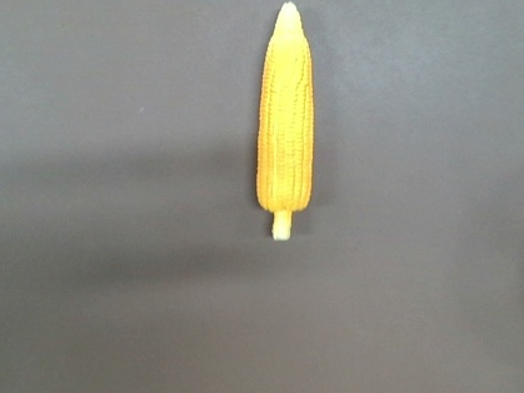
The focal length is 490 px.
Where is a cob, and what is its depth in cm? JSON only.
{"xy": [287, 88], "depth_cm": 40.8}
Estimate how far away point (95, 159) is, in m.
0.469
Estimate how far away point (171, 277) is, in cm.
49.9
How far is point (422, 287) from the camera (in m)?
0.495
